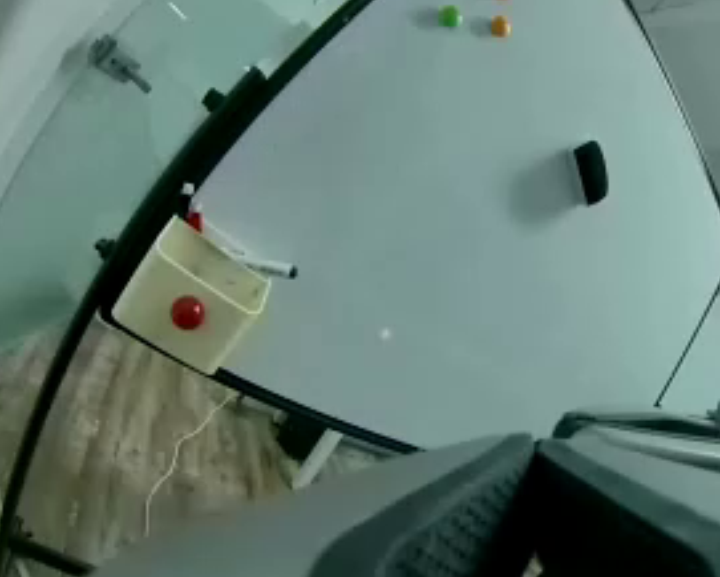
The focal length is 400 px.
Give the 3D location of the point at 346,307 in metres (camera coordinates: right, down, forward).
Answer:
(-0.018, 0.024, 0.556)

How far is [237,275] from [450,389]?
37.8 centimetres

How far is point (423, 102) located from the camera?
491 mm

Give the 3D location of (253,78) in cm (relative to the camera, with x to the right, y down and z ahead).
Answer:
(-12.9, -22.2, 42.9)

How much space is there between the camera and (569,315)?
0.682 meters

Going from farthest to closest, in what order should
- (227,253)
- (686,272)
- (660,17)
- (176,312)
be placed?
(660,17) → (686,272) → (227,253) → (176,312)

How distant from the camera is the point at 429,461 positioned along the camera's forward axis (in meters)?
0.098

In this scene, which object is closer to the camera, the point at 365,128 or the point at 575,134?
the point at 365,128

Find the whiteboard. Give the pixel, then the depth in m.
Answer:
[458, 224], 0.560 m

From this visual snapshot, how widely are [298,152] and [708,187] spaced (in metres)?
0.938

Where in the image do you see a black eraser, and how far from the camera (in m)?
(593, 174), 0.553 m

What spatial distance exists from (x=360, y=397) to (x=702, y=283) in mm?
935

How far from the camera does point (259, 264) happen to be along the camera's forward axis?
1.600 ft

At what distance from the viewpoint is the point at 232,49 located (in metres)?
1.268

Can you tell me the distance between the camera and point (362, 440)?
25.02 inches

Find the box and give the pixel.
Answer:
(184, 304)

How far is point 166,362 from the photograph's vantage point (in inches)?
77.10

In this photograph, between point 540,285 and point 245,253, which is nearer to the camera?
point 245,253

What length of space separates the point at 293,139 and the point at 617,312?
70.2 cm

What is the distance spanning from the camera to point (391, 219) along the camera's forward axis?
533mm

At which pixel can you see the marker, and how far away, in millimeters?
(259, 264), 488 millimeters
